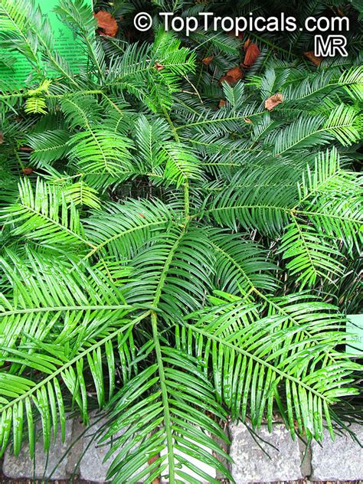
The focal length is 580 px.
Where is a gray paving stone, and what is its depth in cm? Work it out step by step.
Position in the image: (259, 460)
Edge pixels: (230, 449), (300, 462)
Apparent span = sqrt((300 - 230)^2 + (462 - 449)^2) = 71 px
Physical span ≈ 10.0 cm
Depth = focal length * physical span / apparent span = 580 * 10.0 / 71 = 81.7 cm
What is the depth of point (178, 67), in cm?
85.2
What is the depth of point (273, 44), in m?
1.085
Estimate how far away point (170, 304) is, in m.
0.608
